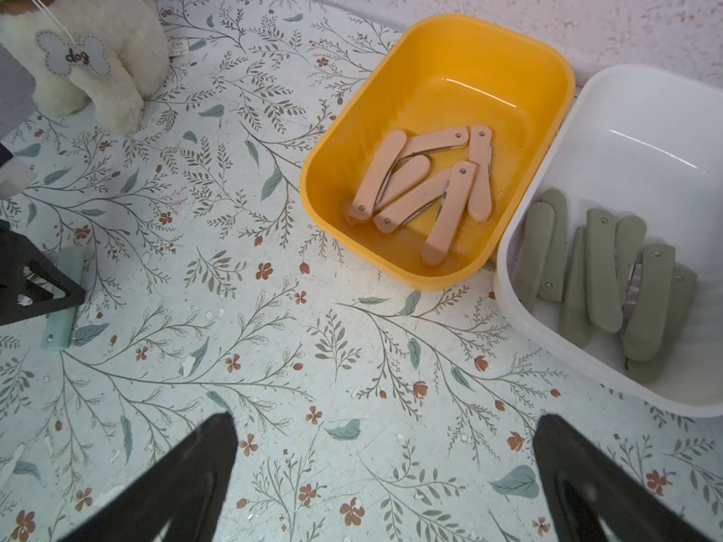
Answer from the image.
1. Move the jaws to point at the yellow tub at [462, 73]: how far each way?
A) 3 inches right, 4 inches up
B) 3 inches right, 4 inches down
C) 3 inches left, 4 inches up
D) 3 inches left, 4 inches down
A)
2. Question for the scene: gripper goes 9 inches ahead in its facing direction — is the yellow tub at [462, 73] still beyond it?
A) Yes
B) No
A)
